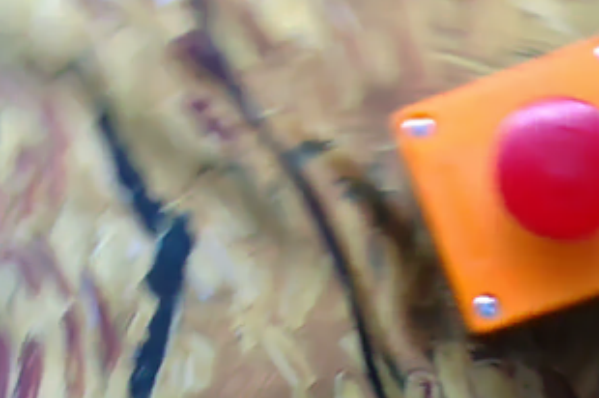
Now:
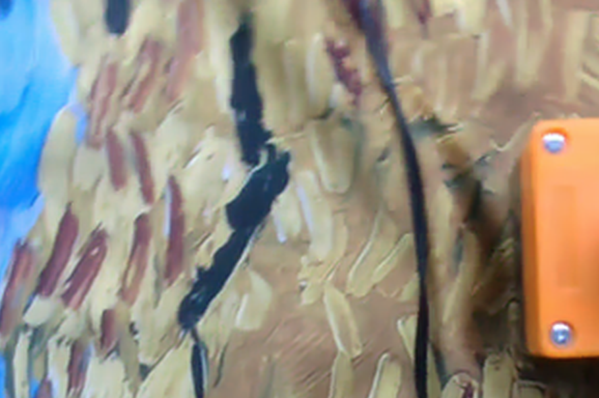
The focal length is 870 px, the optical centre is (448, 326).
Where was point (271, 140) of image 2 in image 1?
[166, 206]
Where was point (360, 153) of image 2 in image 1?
[253, 193]
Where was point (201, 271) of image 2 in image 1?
[139, 347]
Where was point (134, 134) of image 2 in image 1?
[35, 240]
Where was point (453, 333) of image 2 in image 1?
[396, 336]
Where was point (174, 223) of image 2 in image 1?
[99, 310]
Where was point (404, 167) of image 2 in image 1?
[298, 193]
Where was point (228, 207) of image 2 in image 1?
[148, 280]
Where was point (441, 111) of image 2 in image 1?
[319, 130]
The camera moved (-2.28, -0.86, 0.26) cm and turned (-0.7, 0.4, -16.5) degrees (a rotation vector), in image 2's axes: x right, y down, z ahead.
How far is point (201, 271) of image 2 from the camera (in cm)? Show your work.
In image 1: (139, 347)
Lens distortion: small
Corrected for the turn = (139, 347) rotated by (0.7, -0.4, 16.5) degrees = (140, 247)
Shift in x = 140 - 201 = -61 px
Pixels from centre = 140 - 448 = -308 px
Depth = (focal length * move right - pixels from centre * move ahead) / shift = (870 * (-2.28) - (-308) * 0.26) / (-61) = (-1983.6 - (-80.08)) / (-61) = -1903.52 / (-61) = 31.2 cm
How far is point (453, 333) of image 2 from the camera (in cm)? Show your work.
In image 1: (396, 336)
Lens distortion: small
Corrected for the turn = (396, 336) rotated by (0.7, -0.4, 16.5) degrees = (391, 309)
Shift in x = 391 - 453 = -62 px
Pixels from centre = 391 - 448 = -57 px
Depth = (focal length * move right - pixels from centre * move ahead) / shift = (870 * (-2.28) - (-57) * 0.26) / (-62) = (-1983.6 - (-14.82)) / (-62) = -1968.78 / (-62) = 31.8 cm
